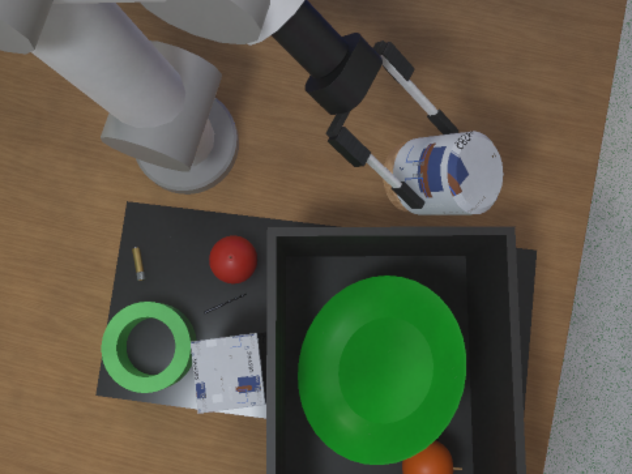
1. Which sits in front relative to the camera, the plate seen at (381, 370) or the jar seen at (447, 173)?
The jar.
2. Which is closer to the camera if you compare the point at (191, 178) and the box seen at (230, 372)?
The box seen at (230, 372).
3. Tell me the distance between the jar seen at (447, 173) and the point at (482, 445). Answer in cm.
38.3cm.
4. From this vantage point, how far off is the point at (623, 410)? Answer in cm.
174.5cm.
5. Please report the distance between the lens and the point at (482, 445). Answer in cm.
89.5cm.
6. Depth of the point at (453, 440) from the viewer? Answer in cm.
95.5cm.
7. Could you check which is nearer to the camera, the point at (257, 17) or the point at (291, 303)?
The point at (257, 17).
